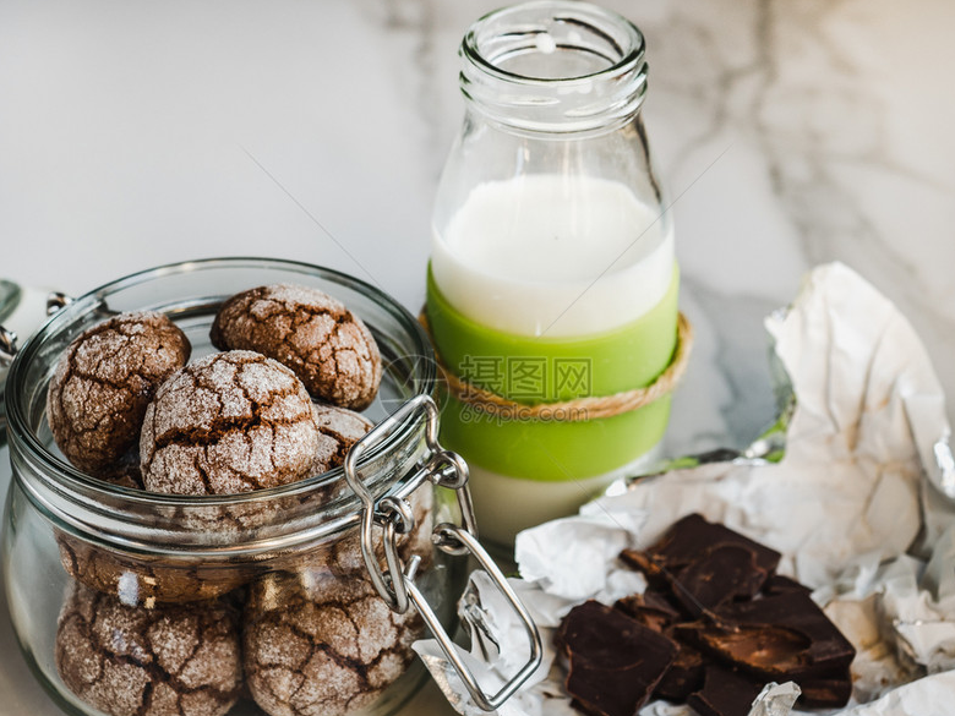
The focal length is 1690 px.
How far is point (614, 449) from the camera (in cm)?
46.7
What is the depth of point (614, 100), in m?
0.428
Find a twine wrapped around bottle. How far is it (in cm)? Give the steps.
Pixel: (579, 403)
Edge pixels: (452, 395), (682, 376)
Size in pixels = sqrt((682 - 452)**2 + (395 - 376)**2) = 231 px
True size ~ 6.2 cm
Depth = focal length * true size / size in pixels = 1690 * 6.2 / 231 = 45.4 cm
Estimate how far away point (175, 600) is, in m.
0.382
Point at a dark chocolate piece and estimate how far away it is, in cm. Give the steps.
Pixel: (774, 637)
Edge pixels: (677, 627), (853, 646)
Size in pixels = sqrt((853 - 677)**2 + (646 - 627)**2) = 177 px
True size ~ 4.5 cm
Depth = focal length * true size / size in pixels = 1690 * 4.5 / 177 = 43.0 cm
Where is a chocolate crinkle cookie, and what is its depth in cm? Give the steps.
Pixel: (151, 659)
Edge pixels: (55, 639), (239, 678)
Size in pixels = sqrt((239 - 55)**2 + (678 - 639)**2) = 188 px
True size ~ 4.3 cm
Depth = focal length * true size / size in pixels = 1690 * 4.3 / 188 = 38.7 cm
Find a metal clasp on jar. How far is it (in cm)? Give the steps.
Pixel: (442, 539)
Edge pixels: (381, 424), (498, 705)
Size in pixels = sqrt((498 - 381)**2 + (705 - 424)**2) = 304 px
True size ~ 6.9 cm
Depth = focal length * true size / size in pixels = 1690 * 6.9 / 304 = 38.4 cm
